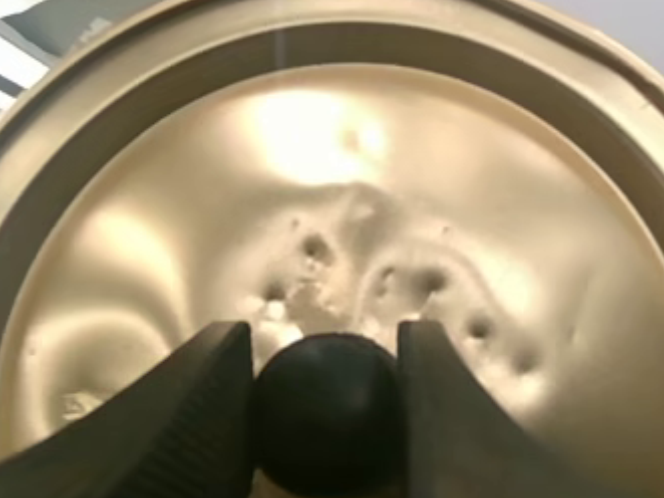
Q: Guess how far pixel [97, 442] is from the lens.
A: 92 millimeters.
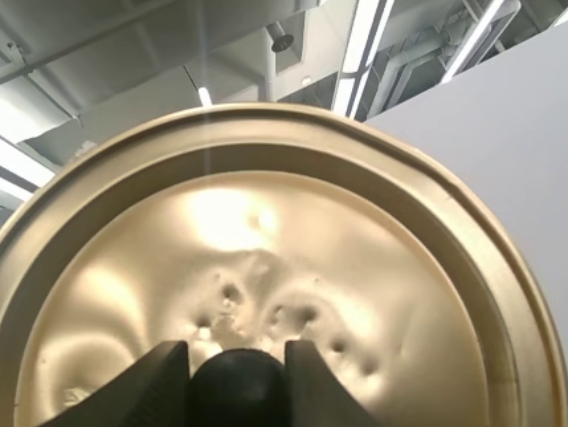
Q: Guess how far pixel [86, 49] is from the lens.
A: 1776 millimeters.
